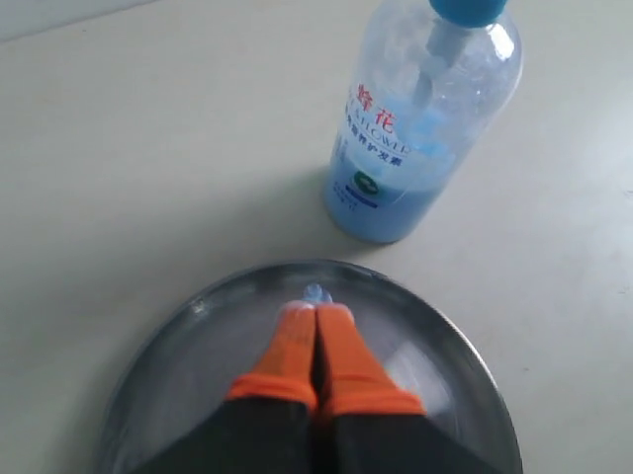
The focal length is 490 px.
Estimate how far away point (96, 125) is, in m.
0.411
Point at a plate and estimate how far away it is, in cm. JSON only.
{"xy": [212, 341], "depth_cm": 33.5}
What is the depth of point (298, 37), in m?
0.484
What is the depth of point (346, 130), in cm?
29.4
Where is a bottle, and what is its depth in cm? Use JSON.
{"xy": [440, 63], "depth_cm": 22.3}
